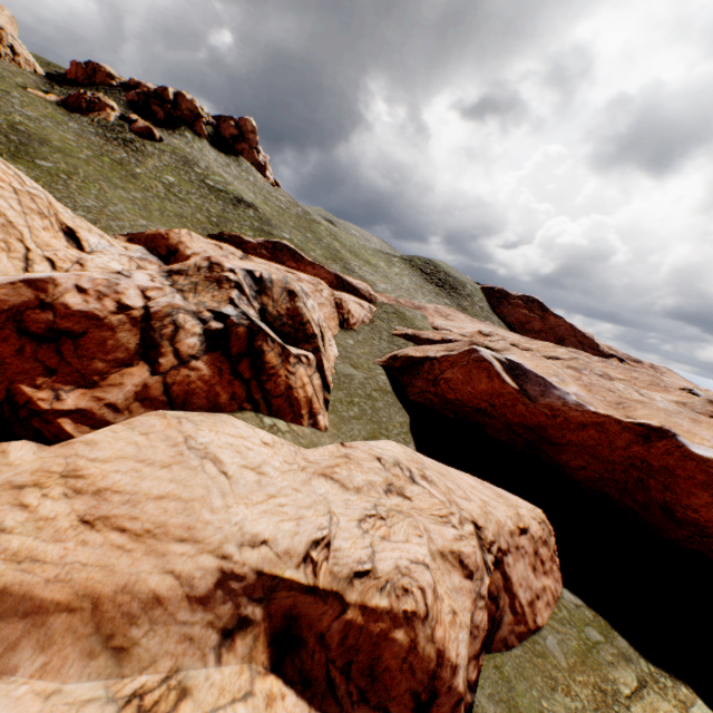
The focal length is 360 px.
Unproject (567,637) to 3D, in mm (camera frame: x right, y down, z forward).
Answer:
(8434, 11238, 14242)

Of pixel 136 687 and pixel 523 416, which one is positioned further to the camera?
pixel 523 416

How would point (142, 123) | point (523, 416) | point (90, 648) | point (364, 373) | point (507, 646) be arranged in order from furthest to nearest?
point (142, 123)
point (364, 373)
point (523, 416)
point (507, 646)
point (90, 648)

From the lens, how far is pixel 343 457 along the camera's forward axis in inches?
546

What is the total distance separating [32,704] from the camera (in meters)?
6.31

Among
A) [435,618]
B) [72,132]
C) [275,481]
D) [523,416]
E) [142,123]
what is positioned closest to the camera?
[435,618]

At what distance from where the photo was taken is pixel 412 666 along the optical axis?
8.26 metres

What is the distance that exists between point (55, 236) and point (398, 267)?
49985mm

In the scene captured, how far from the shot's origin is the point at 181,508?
9.56 meters

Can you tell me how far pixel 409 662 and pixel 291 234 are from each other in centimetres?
4683

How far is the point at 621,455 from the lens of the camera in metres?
21.7

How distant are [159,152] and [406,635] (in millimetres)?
56589

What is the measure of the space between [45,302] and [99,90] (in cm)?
6203

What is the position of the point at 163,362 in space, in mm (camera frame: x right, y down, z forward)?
(-7116, 226, 13125)

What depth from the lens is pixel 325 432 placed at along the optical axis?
18.8m

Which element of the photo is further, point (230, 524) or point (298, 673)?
point (230, 524)

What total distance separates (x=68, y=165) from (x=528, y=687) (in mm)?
45568

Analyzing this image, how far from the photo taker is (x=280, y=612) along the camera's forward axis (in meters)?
8.38

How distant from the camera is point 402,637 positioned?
8.16 meters

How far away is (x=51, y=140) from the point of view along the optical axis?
34.3 meters

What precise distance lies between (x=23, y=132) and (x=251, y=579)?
4546cm

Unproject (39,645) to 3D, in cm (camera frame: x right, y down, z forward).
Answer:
(-619, 564, 696)

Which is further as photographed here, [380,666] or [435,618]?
[435,618]
